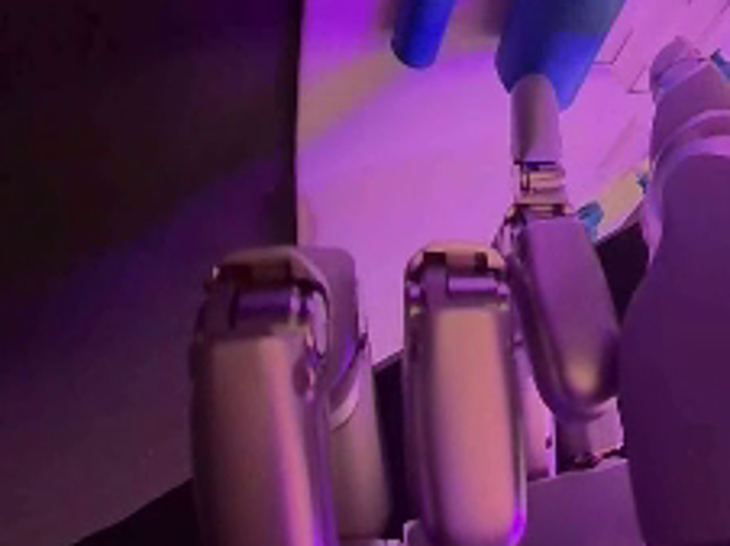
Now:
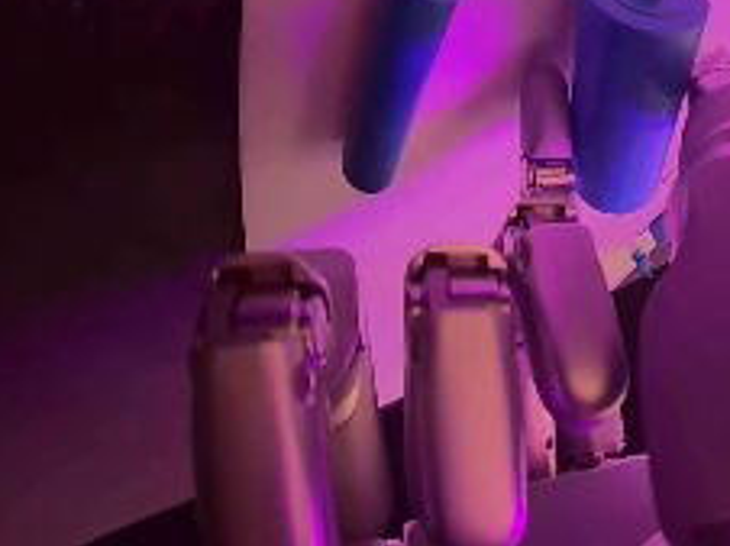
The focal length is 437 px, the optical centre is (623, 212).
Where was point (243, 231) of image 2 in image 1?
[296, 130]
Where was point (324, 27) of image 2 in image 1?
out of view
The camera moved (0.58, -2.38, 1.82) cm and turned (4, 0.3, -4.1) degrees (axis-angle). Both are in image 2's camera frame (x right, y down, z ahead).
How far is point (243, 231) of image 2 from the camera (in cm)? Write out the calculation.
In image 1: (296, 130)
Lens distortion: too large to triangulate
Depth by eye ≈ 9.5 cm
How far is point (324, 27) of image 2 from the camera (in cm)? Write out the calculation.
In image 1: out of view, so can't triangulate
Depth by eye ≈ 7.3 cm
